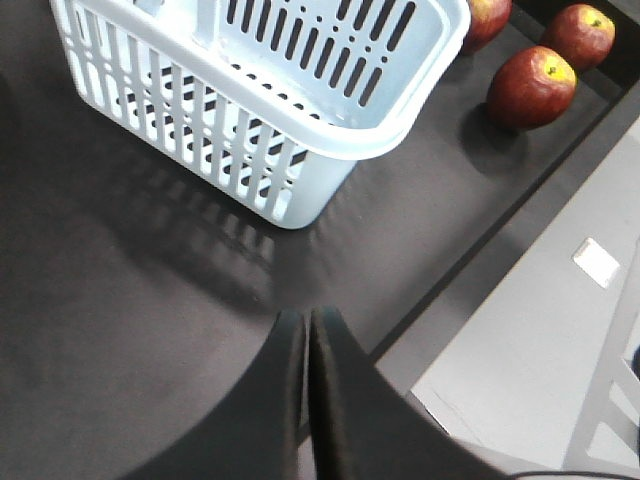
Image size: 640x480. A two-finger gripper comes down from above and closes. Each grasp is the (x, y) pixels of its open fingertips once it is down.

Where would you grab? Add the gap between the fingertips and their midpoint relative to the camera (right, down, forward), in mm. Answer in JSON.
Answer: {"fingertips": [[498, 60], [563, 120]], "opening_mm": 88, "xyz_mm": [220, -126, 494]}

